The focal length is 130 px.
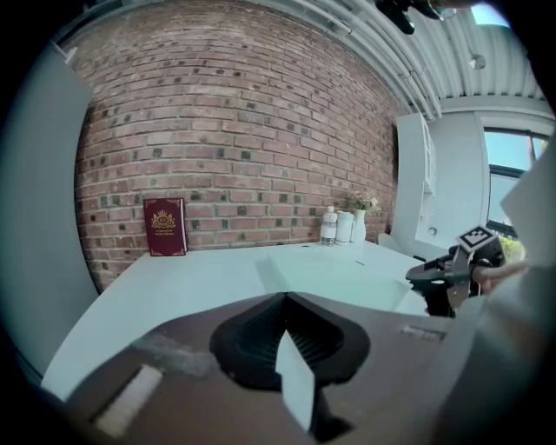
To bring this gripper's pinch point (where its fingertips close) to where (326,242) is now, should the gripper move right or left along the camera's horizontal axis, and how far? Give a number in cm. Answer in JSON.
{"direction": "right", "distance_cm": 21.8}

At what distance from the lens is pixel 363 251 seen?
0.602 meters

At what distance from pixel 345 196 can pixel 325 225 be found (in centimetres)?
28.8

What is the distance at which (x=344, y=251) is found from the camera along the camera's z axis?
1.959ft

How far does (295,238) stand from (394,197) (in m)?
1.185

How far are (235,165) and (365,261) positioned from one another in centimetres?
68.0

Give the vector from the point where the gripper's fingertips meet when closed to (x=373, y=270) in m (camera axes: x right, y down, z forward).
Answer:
(0.341, 0.119, 0.315)

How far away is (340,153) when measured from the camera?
2.238ft

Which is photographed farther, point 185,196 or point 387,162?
point 387,162

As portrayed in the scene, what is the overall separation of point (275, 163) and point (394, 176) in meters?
1.234

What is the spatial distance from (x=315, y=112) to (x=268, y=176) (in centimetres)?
46.0

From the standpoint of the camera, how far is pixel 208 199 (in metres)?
0.477

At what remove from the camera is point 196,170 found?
0.434 metres

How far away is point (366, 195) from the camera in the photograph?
63.3cm

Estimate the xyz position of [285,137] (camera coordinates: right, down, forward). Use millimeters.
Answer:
(18, -406, 539)

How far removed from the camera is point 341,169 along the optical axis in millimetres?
708

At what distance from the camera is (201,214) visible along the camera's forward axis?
478 millimetres

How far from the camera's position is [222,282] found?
13.08 inches

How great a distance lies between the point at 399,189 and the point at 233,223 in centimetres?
136.2

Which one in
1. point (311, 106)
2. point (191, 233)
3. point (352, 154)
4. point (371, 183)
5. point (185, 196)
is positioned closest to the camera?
point (185, 196)

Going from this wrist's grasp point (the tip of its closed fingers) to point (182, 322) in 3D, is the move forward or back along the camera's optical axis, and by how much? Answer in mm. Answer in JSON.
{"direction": "back", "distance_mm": 61}

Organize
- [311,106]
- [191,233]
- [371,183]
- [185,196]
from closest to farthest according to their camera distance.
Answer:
[185,196] < [191,233] < [311,106] < [371,183]

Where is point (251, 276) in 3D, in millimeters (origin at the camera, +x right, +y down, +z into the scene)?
(-90, 156, 376)

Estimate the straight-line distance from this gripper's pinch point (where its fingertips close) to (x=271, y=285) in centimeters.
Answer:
26.2

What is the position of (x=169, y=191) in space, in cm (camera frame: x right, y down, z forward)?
(-43.0, -13.1, 40.7)

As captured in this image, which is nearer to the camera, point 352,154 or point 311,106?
point 311,106
